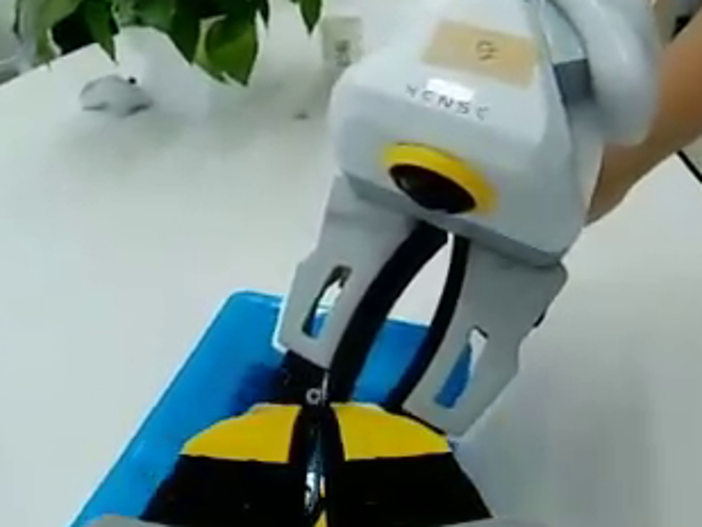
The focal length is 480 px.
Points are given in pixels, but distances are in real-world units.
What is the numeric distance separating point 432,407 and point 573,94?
98 mm

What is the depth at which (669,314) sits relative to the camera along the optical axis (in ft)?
0.96

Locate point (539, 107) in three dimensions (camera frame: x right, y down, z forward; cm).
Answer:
(3.9, -3.1, 9.0)

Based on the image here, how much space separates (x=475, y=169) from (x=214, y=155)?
1.385ft

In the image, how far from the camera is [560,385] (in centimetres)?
25.6

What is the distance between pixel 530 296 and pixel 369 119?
0.257 feet

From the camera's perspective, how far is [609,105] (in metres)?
0.10

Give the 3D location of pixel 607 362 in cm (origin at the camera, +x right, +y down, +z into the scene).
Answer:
(16.0, 6.6, 26.5)

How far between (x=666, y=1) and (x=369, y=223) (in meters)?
5.34

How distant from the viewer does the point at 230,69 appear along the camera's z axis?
1.486ft

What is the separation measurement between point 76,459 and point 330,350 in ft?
0.54

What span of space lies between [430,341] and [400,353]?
8.1 cm

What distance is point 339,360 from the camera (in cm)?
15.6

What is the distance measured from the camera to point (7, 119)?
0.59 m

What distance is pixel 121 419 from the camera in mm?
232

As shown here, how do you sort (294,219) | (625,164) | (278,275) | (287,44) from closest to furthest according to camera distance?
(625,164) < (278,275) < (294,219) < (287,44)

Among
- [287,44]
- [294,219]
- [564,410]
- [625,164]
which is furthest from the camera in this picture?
[287,44]

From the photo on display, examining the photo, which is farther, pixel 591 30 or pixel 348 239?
pixel 348 239

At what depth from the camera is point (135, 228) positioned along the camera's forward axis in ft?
1.22

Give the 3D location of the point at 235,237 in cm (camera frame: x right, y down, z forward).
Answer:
(-9.0, -2.0, 36.7)

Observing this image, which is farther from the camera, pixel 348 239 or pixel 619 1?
pixel 348 239

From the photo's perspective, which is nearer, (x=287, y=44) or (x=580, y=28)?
(x=580, y=28)

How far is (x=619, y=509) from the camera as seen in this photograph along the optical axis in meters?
0.19
